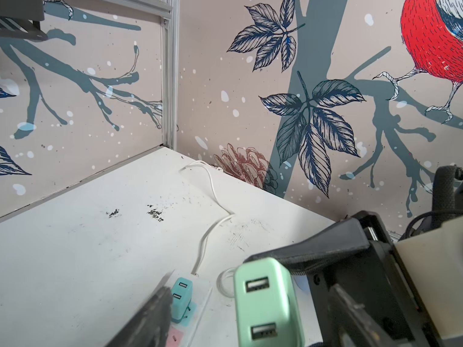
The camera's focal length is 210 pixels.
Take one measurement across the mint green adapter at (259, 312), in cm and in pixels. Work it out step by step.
Actual size ≈ 3.0 cm
Edge pixels: (236, 314), (298, 309)
Apparent size = √((298 - 236)² + (314 - 309)²) = 62 px
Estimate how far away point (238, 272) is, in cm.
10.5
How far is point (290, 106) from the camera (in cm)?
60.1
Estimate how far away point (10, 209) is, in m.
0.455
